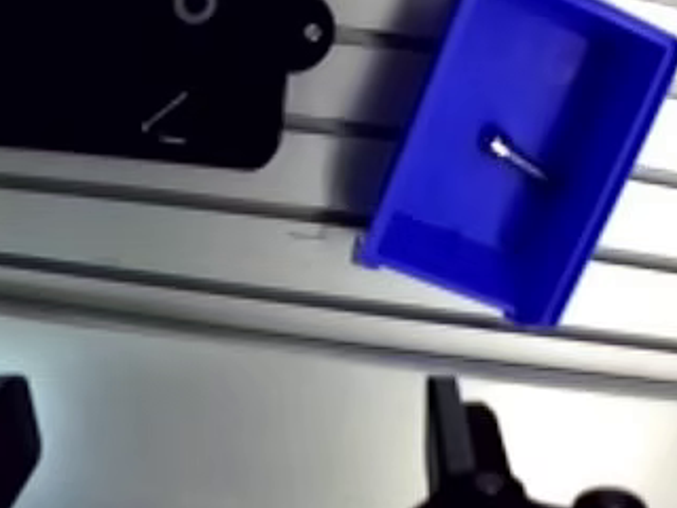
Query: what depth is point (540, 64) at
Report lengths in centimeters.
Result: Close to 41.2 centimeters.
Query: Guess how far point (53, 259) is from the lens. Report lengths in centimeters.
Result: It's about 47.5 centimeters away.
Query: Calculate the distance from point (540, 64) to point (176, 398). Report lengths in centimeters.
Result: Looks like 28.7 centimeters.
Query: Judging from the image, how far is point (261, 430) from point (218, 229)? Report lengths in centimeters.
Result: The distance is about 12.6 centimeters.
